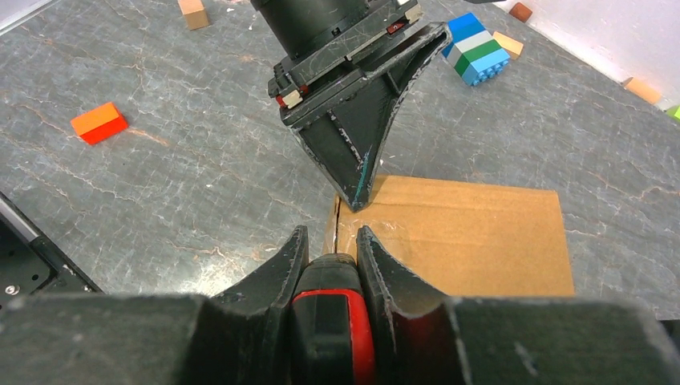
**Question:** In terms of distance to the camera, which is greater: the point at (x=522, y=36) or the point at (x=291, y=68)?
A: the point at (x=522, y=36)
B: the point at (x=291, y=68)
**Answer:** A

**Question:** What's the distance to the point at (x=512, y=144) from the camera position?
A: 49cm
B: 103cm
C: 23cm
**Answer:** A

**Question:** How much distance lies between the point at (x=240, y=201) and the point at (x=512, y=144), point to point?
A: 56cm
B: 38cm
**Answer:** B

